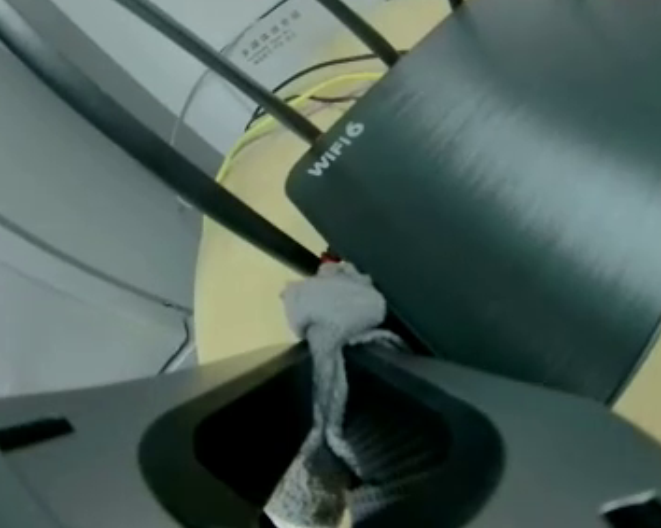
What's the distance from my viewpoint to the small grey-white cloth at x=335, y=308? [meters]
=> Depth: 0.114 m.
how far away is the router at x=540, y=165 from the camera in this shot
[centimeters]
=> About 9.4 cm from the camera.
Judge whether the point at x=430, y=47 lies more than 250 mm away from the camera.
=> No
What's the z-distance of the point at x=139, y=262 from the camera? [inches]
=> That's 11.2 in.
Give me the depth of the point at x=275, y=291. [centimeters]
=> That's 20.8 cm.
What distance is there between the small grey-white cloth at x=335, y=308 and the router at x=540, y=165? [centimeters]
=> About 10.3 cm.
